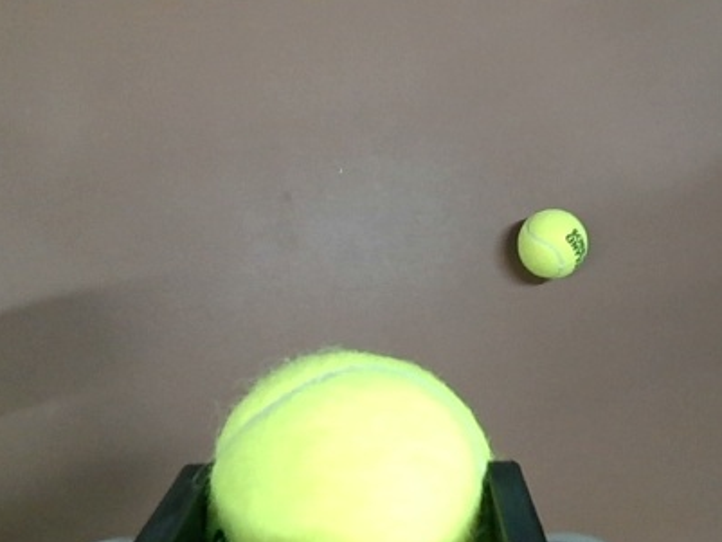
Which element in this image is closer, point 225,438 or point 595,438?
point 225,438

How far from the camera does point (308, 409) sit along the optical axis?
140 millimetres

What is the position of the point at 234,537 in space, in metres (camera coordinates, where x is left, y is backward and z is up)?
(0.024, -0.135, -0.050)

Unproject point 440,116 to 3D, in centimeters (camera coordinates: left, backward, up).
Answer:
(-8.1, -69.7, 15.7)

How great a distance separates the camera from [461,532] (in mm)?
134

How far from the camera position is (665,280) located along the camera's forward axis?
750 mm

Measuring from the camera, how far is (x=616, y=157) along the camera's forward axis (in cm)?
74.9

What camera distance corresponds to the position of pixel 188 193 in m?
0.63

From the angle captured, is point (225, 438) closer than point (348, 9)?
Yes

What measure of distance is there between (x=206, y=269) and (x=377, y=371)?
0.50 metres

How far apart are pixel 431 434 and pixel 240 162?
53.3 cm

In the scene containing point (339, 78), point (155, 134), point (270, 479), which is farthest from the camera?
point (339, 78)

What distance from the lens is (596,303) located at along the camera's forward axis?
0.72 m

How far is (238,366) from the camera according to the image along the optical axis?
625 mm

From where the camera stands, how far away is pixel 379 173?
2.214 ft

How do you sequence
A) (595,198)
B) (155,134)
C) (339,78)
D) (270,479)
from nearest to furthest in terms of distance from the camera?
(270,479) → (155,134) → (339,78) → (595,198)

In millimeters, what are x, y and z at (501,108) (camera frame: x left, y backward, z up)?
(-147, -717, 170)

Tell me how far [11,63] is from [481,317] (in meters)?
0.48

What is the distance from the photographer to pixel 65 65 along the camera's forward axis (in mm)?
607

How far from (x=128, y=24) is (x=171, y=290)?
0.24 m

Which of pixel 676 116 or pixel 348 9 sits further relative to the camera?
pixel 676 116

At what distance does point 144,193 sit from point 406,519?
53.7 cm

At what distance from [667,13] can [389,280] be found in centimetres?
47.0
